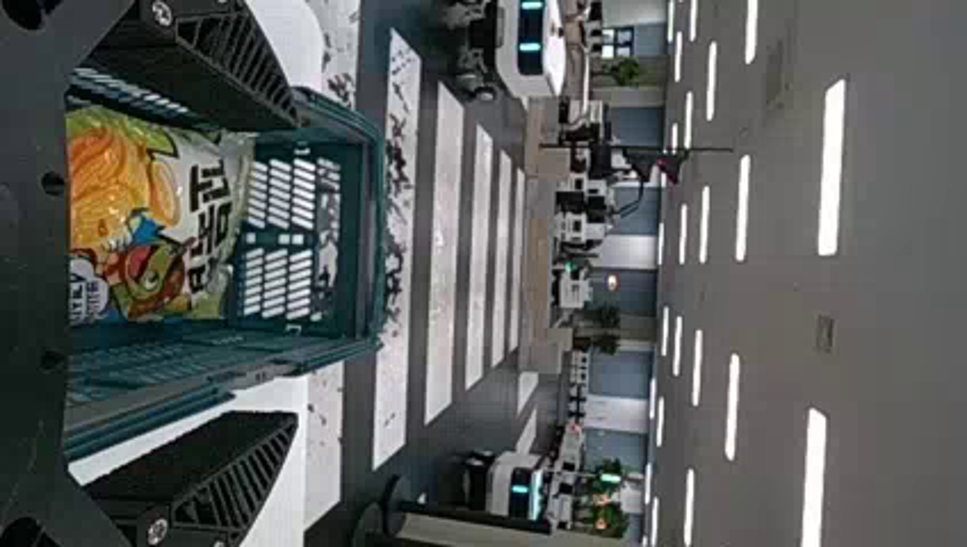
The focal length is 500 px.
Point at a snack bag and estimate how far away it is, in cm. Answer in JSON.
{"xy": [158, 176], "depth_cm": 34.1}
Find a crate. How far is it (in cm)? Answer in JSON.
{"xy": [119, 399], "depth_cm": 23.7}
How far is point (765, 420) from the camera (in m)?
4.726
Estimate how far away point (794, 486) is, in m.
3.958
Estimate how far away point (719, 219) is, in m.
7.014
